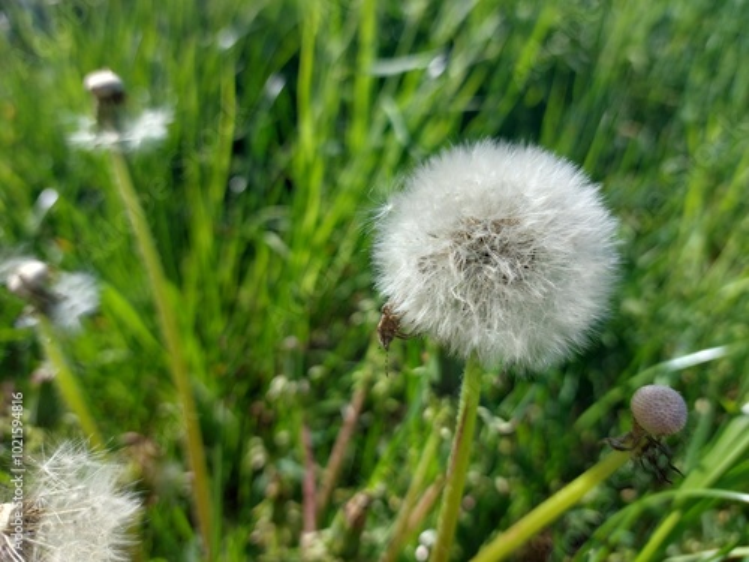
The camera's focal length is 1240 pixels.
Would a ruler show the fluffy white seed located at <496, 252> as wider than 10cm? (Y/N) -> N
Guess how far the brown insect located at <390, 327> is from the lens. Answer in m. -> Depth: 0.236m.
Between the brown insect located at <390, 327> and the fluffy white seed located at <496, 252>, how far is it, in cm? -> That's roughly 2.5cm.
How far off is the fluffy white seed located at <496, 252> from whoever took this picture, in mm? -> Its depth is about 229mm.
